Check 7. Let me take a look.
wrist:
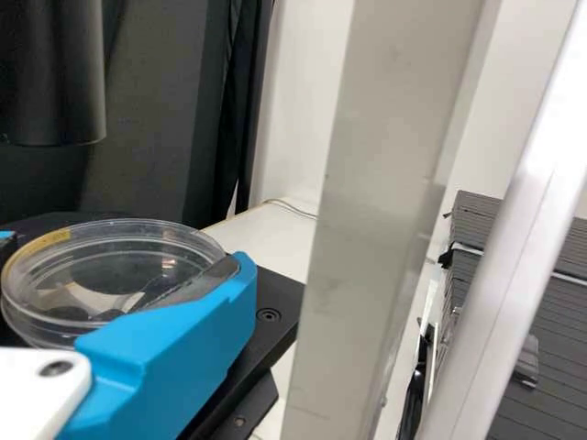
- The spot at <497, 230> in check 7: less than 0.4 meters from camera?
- yes
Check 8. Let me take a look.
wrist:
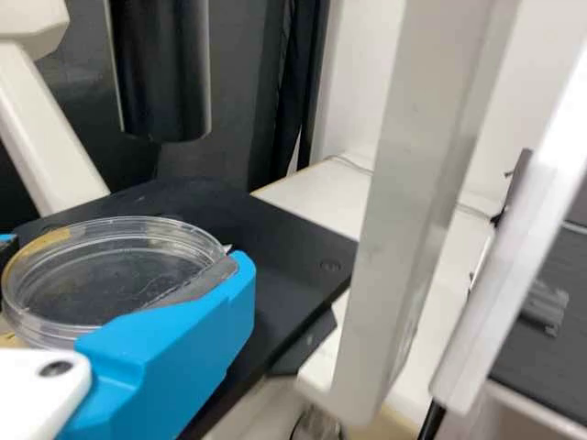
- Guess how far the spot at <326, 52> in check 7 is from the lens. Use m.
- 0.869 meters
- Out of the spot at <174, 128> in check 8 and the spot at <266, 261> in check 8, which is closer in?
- the spot at <174, 128> in check 8
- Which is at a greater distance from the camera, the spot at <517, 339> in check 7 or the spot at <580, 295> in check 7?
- the spot at <580, 295> in check 7
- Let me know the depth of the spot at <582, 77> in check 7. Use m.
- 0.129 meters
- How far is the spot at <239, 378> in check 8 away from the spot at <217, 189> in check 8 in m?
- 0.201 meters
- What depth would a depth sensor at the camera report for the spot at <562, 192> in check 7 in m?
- 0.134 meters
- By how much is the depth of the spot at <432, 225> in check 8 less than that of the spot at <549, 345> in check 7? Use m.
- 0.062 meters
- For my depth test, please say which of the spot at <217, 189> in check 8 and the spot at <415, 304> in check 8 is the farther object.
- the spot at <217, 189> in check 8
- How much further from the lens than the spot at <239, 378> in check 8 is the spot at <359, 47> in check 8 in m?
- 0.766 meters
